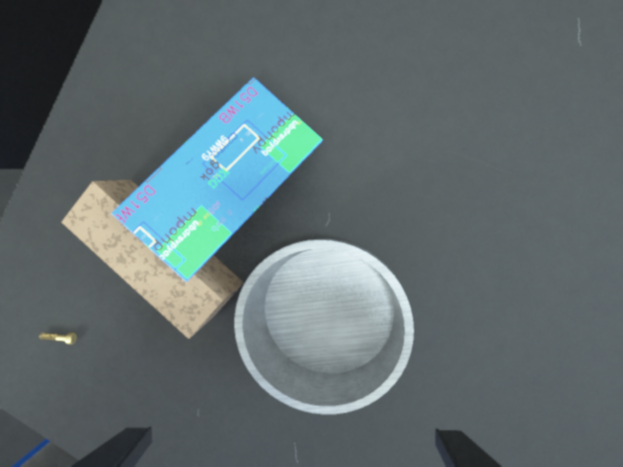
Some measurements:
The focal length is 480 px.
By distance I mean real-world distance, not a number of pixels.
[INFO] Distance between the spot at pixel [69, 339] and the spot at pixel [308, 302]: 16.5 cm
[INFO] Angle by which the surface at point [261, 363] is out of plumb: 6°
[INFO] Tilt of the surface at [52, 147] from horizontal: 0°
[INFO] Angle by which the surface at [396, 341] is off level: 81°
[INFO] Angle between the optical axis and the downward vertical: 11°
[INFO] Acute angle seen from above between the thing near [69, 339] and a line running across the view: 2°
